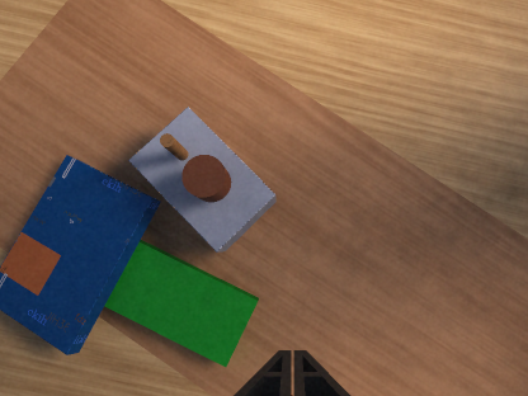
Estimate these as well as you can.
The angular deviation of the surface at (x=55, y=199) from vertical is 76 degrees.
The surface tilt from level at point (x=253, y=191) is 0 degrees.
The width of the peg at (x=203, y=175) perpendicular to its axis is 2.5 cm.
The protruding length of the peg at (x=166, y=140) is 3.7 cm.
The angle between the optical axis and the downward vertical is 7 degrees.
